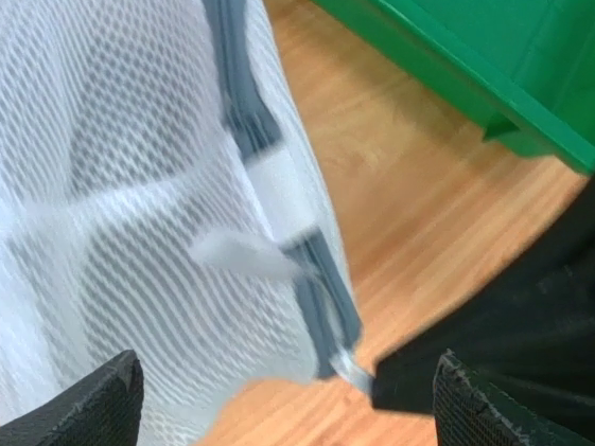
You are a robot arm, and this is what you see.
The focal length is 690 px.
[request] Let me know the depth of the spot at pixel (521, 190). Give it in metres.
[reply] It's about 0.397 metres away.
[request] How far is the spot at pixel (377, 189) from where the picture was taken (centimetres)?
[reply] 36.6 centimetres, roughly.
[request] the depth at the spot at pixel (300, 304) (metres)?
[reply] It's about 0.197 metres away.
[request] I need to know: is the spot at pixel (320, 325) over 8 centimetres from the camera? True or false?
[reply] true
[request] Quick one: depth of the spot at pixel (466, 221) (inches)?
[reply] Looks like 15.1 inches.
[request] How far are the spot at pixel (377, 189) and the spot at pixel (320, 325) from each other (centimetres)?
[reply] Looks like 17.7 centimetres.
